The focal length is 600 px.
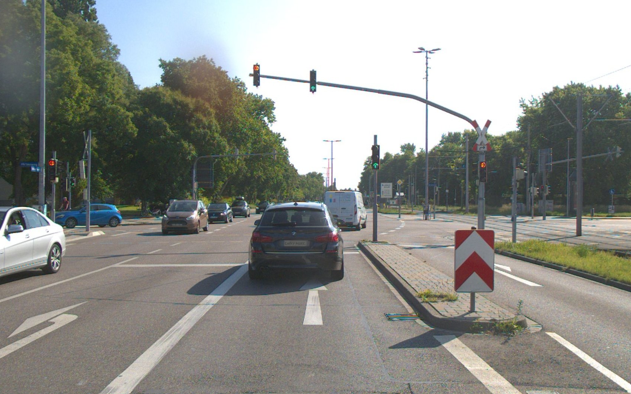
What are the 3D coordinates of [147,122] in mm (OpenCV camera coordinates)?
(-14798, -6278, 52997)

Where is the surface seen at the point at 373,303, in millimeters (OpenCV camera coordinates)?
(865, 1507, 8951)

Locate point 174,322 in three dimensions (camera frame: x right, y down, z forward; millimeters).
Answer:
(-1775, 1506, 7575)

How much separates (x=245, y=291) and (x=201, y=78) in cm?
5794

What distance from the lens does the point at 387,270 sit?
12762mm

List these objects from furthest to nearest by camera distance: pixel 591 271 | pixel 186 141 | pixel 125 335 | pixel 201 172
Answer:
pixel 201 172, pixel 186 141, pixel 591 271, pixel 125 335

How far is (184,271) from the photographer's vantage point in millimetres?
13425

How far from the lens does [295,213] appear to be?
10852 millimetres

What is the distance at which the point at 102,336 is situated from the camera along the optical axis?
696 centimetres

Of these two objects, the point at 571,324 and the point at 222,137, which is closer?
the point at 571,324

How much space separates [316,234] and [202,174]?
52.7 metres

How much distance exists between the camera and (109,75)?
51160 millimetres

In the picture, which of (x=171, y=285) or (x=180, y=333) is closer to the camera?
(x=180, y=333)

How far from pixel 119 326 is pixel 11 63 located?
4356 cm

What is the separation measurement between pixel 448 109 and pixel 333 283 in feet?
50.4

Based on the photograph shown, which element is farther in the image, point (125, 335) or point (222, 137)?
point (222, 137)

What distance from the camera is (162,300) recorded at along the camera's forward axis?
30.4 feet

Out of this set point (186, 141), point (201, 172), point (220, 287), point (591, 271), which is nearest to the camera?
point (220, 287)

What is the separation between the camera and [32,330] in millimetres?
7196

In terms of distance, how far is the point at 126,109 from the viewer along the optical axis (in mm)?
53840

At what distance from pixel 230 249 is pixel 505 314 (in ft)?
42.1

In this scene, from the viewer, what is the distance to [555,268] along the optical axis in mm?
14509

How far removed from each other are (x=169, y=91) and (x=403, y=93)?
1693 inches
